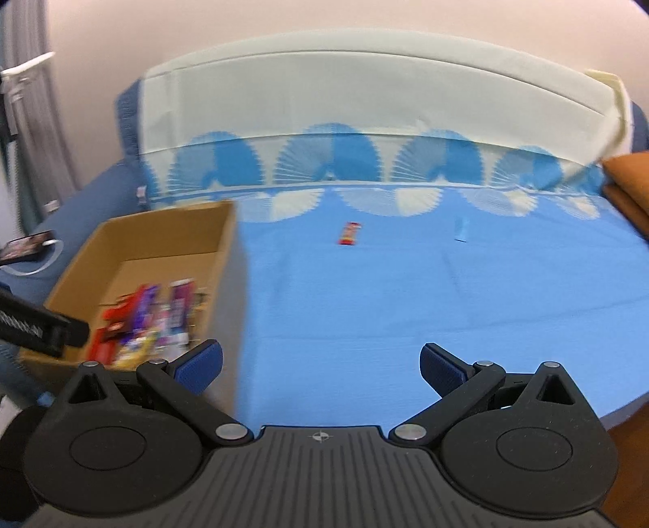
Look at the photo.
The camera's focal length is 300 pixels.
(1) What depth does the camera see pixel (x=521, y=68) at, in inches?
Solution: 20.4 in.
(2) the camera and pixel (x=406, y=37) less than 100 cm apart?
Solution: Yep.
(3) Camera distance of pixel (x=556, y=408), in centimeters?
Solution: 5.3 cm.
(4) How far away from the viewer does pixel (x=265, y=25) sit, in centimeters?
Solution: 51.2 cm.
